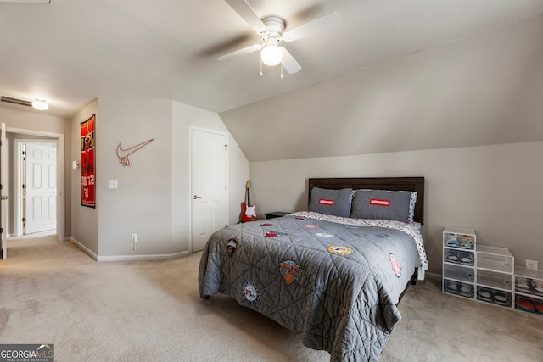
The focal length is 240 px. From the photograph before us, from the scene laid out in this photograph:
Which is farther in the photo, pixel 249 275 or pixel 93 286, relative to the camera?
pixel 93 286

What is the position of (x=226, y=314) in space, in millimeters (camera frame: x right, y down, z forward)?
(-397, 1173, 2104)

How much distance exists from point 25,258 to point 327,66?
16.3 ft

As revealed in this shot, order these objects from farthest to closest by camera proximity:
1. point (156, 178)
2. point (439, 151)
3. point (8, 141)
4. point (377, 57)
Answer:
point (8, 141) > point (156, 178) > point (439, 151) > point (377, 57)

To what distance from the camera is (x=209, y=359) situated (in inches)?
61.7

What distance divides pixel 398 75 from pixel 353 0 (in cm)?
120

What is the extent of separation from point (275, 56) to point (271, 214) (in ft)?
9.27

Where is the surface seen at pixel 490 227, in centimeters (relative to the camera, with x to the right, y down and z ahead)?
(243, 52, 266)

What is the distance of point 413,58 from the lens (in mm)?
2320

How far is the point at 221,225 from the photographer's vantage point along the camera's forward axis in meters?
4.36

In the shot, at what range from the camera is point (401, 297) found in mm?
2303

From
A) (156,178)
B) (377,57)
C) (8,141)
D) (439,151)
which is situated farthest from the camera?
(8,141)

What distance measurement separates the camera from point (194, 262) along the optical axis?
344 centimetres

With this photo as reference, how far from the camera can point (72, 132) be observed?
452 centimetres

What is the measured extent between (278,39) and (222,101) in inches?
75.8

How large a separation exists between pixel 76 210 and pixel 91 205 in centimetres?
97

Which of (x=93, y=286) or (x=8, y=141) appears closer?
(x=93, y=286)

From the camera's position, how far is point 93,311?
2146 millimetres

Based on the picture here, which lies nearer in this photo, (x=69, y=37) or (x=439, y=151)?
(x=69, y=37)

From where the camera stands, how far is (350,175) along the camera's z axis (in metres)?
3.65

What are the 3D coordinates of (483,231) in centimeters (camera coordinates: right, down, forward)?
(238, 56, 270)

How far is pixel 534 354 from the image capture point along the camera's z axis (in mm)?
1635

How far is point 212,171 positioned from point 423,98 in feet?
10.5
